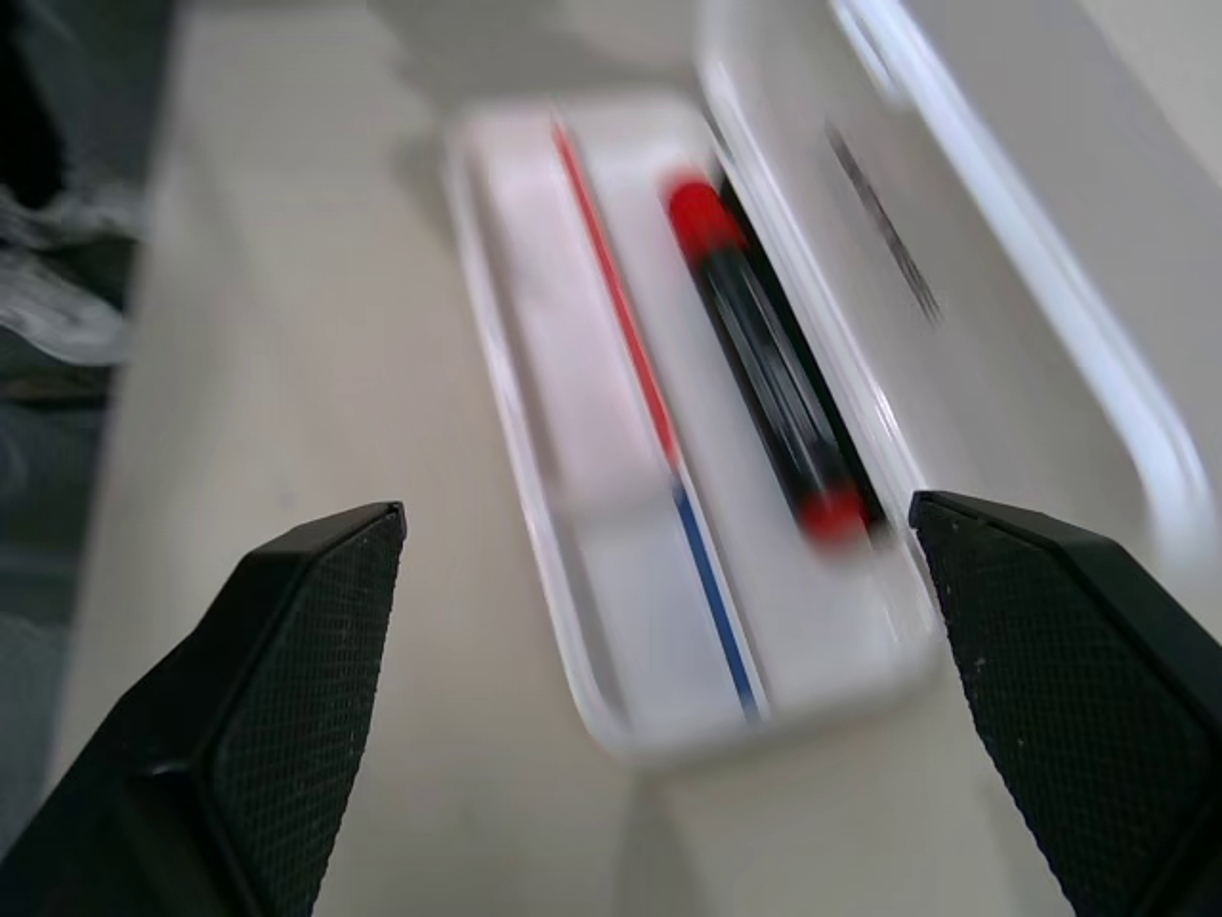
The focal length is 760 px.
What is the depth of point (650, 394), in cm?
21.6
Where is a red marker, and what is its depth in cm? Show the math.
Position in the image: (787, 411)
Opposite edges: (734, 370), (790, 347)
Span in the image = √((790 − 734)² + (370 − 347)²) = 61 px
Actual span ≈ 1.7 cm
Distance = focal length × actual span ÷ span in the image = 760 × 1.7 ÷ 61 = 21.2 cm
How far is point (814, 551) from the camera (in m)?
0.20
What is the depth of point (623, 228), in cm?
25.2
